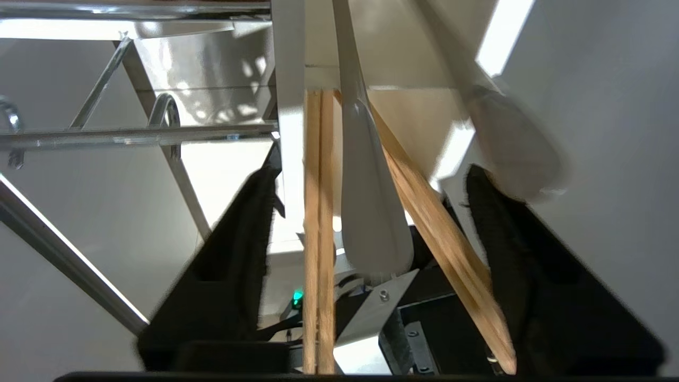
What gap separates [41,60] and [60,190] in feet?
0.578

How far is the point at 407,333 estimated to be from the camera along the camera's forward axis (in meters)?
0.360

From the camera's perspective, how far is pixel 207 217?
3.519 feet

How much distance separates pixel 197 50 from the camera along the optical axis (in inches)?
28.31

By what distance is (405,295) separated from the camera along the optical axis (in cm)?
37.5

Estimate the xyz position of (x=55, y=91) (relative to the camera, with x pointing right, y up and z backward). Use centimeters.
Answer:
(-38.4, 14.3, -46.5)

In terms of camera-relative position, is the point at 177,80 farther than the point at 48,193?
Yes

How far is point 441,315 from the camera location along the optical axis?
1.163 feet

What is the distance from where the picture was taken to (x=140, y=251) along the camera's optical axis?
632 mm

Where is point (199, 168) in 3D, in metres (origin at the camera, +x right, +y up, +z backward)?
(-0.376, 0.076, -0.938)

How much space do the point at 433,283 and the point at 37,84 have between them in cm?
54.3

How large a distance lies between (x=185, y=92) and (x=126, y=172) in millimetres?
247

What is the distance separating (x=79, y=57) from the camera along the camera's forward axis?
53.1 cm

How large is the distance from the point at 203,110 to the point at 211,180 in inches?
9.39

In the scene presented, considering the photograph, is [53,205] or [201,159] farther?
[201,159]

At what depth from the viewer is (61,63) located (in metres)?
0.486

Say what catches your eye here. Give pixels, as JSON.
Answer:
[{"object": "chopsticks", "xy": [318, 223]}, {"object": "fork", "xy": [371, 211]}]
